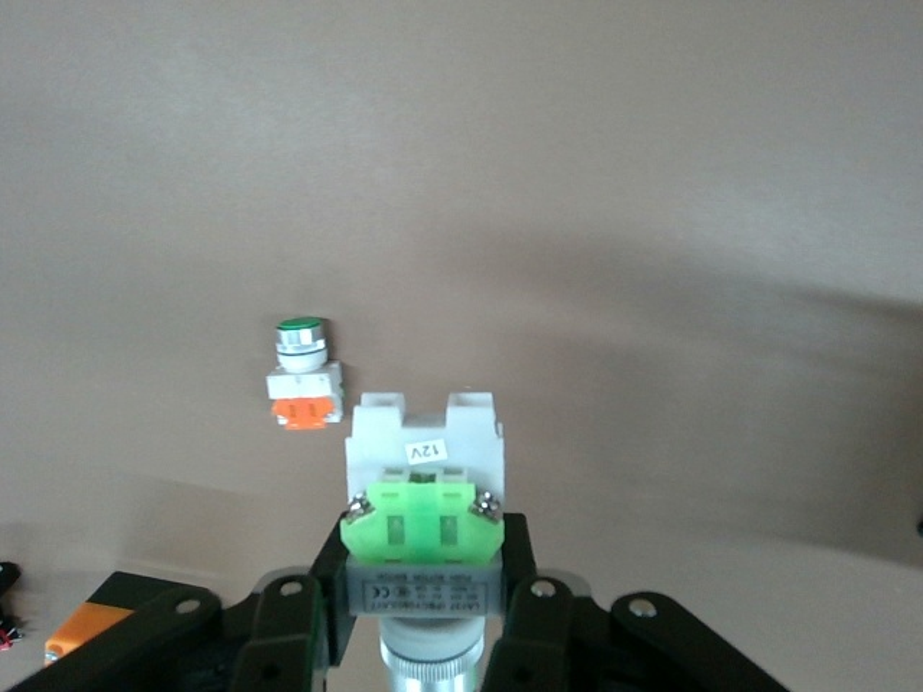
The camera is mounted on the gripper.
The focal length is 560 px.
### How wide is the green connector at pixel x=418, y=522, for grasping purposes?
The green connector at pixel x=418, y=522: about 2.1 cm.

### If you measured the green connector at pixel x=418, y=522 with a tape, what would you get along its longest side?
Estimated 3.4 cm.

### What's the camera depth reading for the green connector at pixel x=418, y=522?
Close to 13.1 cm.

